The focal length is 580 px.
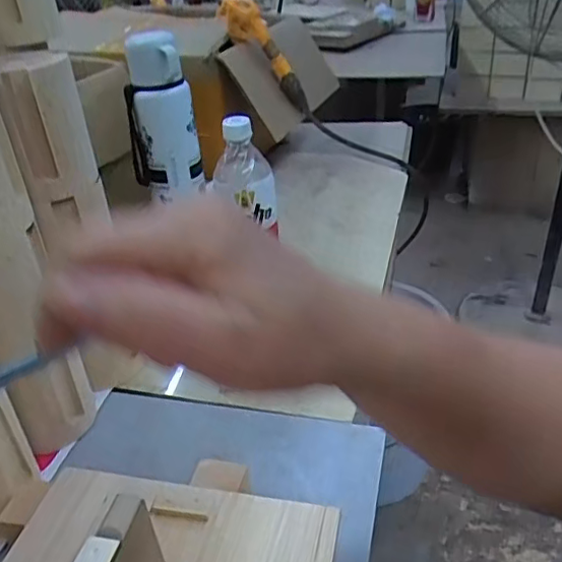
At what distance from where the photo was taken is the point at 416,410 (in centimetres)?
21.7

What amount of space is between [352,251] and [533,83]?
1404 mm

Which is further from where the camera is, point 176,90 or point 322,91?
point 322,91

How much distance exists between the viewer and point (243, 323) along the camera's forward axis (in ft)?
0.55

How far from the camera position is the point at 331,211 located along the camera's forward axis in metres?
0.80

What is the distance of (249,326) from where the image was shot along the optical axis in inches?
6.55

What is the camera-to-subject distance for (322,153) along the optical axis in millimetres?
959

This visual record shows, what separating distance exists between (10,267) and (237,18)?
1.821 ft

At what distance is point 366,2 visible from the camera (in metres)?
2.02

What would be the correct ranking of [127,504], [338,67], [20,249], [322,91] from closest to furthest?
[127,504] → [20,249] → [322,91] → [338,67]

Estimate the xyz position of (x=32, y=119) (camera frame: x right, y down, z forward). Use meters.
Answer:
(-0.181, -0.118, 0.422)

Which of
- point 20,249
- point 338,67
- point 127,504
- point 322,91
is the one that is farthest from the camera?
point 338,67

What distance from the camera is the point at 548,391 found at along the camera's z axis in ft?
0.90

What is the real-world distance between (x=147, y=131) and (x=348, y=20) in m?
1.14

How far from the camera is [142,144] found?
713mm

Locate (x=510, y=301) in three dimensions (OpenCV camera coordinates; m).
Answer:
(0.657, 0.058, 1.672)

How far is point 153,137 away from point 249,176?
0.494 feet

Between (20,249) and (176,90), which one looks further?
(176,90)

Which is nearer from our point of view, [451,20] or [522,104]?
[451,20]

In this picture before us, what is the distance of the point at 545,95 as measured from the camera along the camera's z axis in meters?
1.86

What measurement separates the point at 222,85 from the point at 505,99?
145.9 centimetres

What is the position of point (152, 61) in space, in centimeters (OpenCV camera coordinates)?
(-14.6, -25.1, 66.2)

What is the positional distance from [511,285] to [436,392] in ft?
5.30
